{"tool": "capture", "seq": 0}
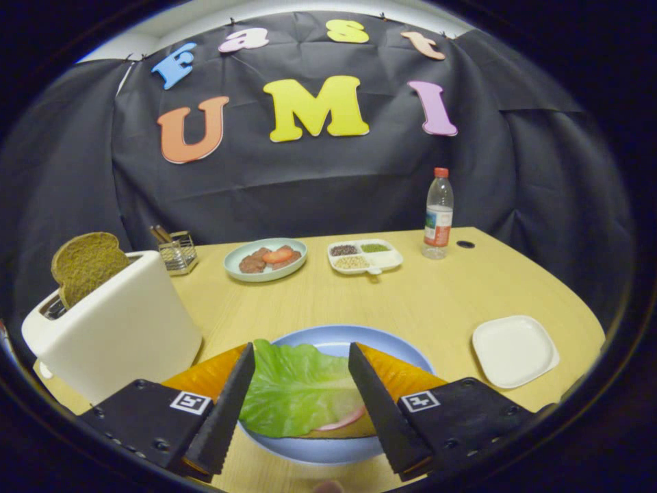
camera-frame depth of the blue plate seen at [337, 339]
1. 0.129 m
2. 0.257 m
2.
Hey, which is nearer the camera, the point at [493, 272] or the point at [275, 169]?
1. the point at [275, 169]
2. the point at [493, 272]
2.
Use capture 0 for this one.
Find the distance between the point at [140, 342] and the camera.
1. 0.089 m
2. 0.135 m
2.
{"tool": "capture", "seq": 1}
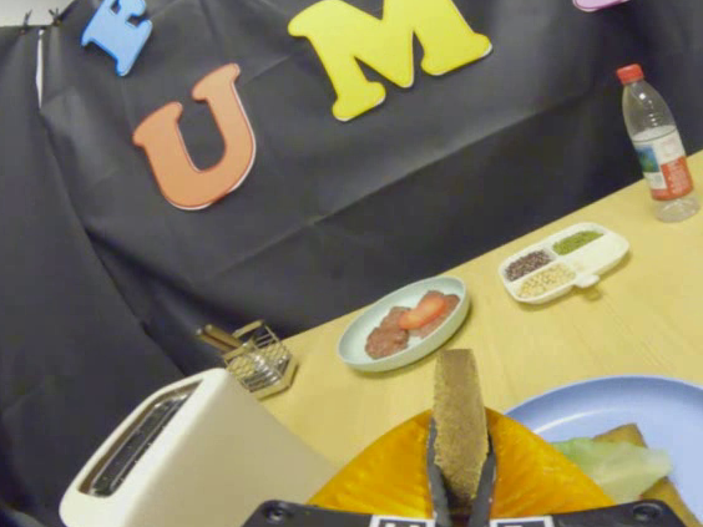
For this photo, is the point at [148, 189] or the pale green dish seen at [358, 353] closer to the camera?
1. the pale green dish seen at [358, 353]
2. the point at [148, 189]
1.
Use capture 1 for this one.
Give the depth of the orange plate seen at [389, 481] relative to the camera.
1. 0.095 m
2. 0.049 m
1.
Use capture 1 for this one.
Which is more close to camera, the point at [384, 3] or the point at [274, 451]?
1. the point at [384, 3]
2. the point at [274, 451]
2.
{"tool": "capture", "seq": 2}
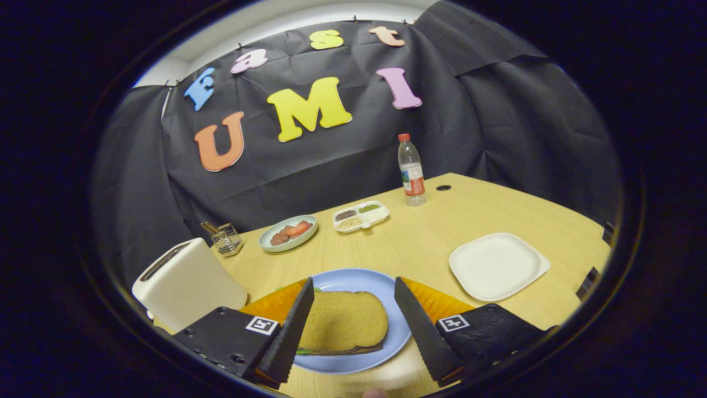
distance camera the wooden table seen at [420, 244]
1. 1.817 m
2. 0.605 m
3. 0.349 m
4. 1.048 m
3.
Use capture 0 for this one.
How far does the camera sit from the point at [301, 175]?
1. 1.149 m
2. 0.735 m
2.
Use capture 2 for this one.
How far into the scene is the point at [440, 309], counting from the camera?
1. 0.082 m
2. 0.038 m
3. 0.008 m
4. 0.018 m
1.
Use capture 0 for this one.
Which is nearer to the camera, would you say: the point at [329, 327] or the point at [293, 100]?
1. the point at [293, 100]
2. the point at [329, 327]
2.
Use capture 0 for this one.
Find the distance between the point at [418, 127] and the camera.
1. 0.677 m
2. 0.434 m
1.
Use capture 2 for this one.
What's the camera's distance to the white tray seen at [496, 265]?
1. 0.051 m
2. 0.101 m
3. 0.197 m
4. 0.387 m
3.
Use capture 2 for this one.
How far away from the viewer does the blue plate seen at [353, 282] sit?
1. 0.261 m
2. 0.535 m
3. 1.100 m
1.
